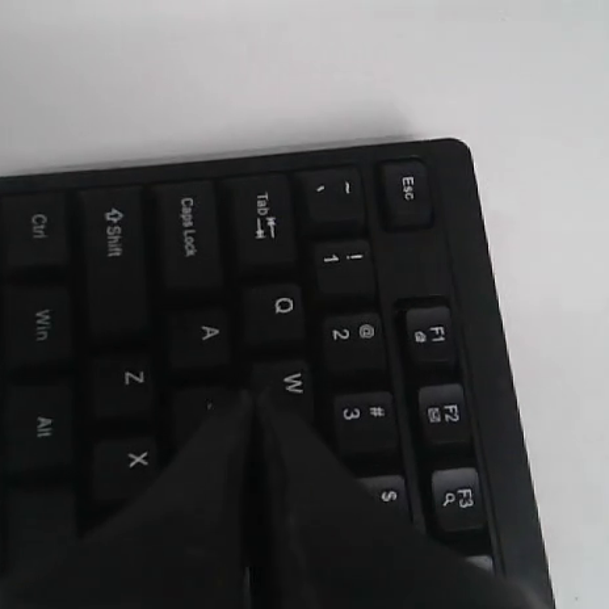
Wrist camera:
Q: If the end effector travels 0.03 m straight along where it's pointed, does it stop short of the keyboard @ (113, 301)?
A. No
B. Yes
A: B
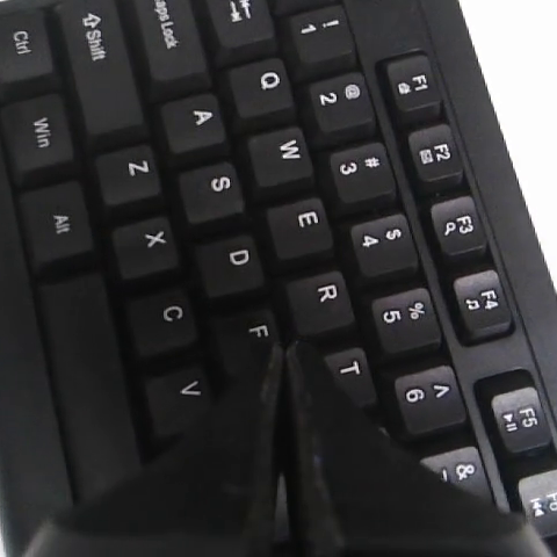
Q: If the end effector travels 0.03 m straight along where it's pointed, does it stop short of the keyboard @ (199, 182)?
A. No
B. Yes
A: B
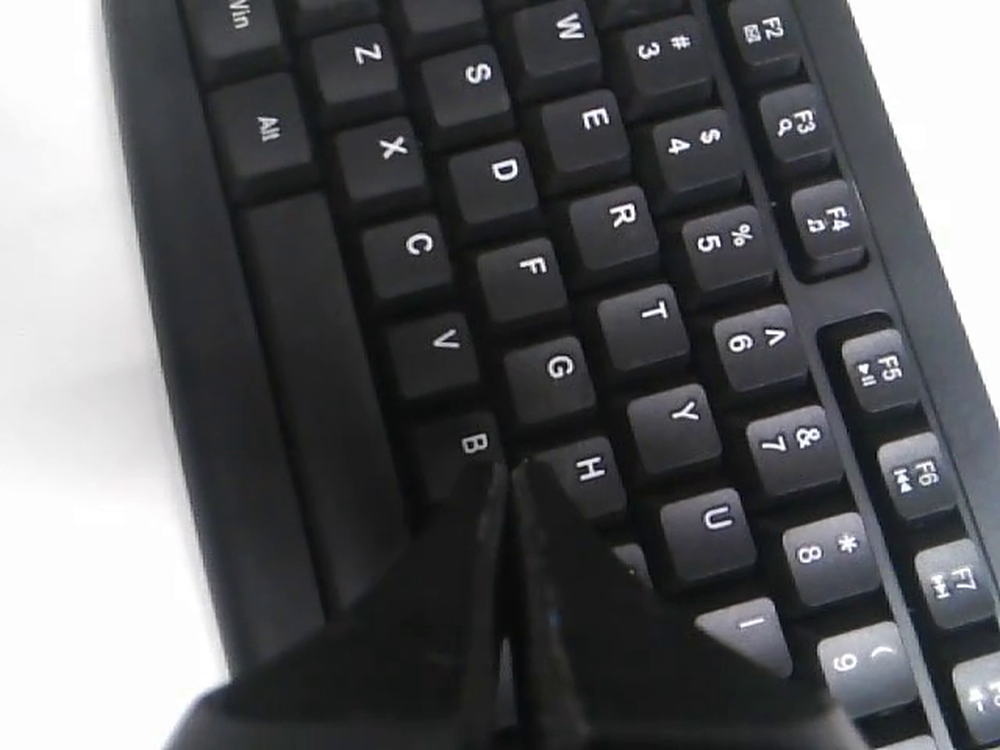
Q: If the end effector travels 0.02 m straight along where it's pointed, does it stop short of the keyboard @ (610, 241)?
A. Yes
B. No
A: A
